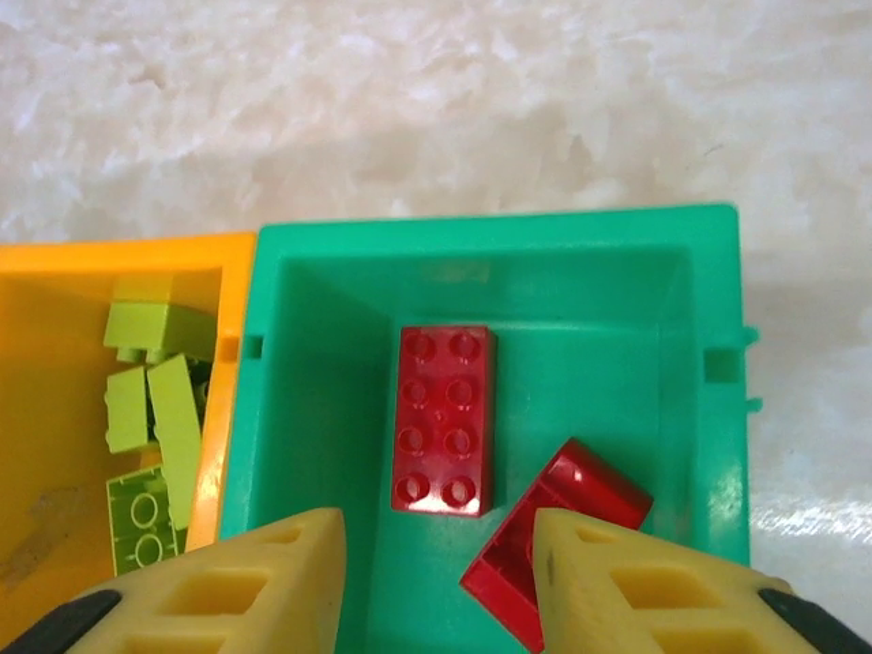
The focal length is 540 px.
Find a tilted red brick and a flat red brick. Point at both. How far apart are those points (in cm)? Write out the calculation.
Tilted red brick: at (572, 495), depth ≈ 16.1 cm
Flat red brick: at (446, 418), depth ≈ 18.2 cm
Gap in the image plane ≈ 4.3 cm
Depth gap = 18.2 − 16.1 = 2.1 cm
Distance = √(gap in the image plane² + depth gap²) = √(4.3² + 2.1²) = 4.8 cm
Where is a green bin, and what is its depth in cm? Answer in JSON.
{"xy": [600, 273], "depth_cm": 13.5}
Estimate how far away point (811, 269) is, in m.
0.173
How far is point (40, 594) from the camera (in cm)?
20.2
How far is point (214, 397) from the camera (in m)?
0.146
